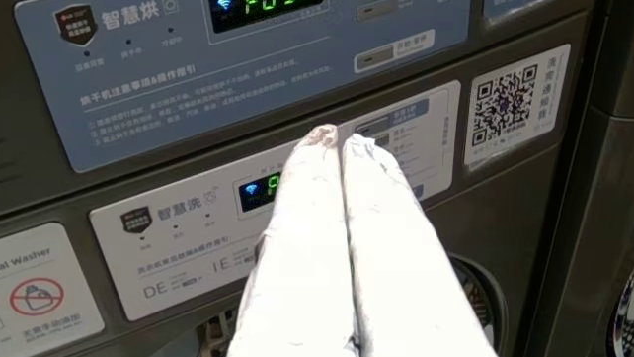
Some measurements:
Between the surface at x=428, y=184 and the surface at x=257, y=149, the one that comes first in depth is the surface at x=257, y=149.
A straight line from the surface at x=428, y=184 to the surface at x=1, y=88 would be 33.5 cm long.
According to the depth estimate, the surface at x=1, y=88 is 32.3 cm from the camera.
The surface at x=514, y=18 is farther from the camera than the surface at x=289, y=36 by 9.8 cm.
